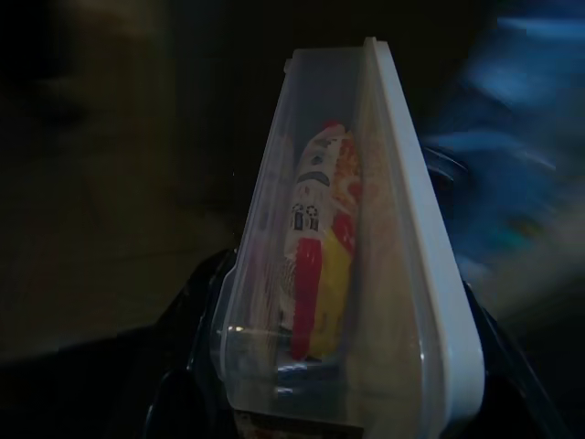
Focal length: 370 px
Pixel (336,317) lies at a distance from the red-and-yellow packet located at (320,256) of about 1.6 cm.
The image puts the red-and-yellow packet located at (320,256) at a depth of 9.4 cm.
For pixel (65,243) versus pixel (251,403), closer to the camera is pixel (251,403).
